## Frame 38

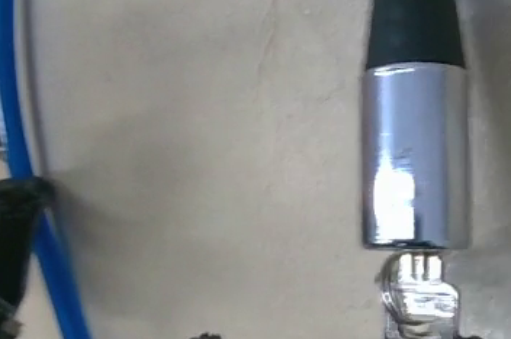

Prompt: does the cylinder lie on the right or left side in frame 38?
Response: right

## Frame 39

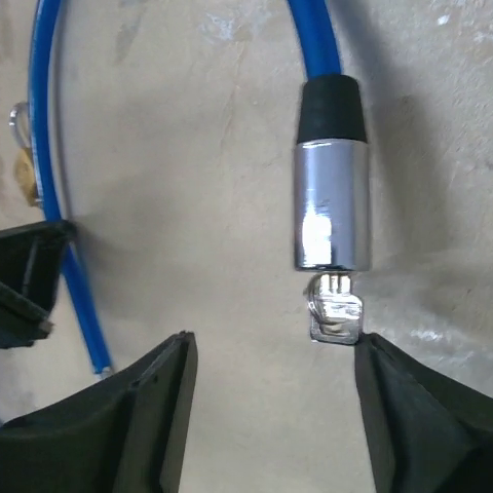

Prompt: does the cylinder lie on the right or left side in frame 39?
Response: right

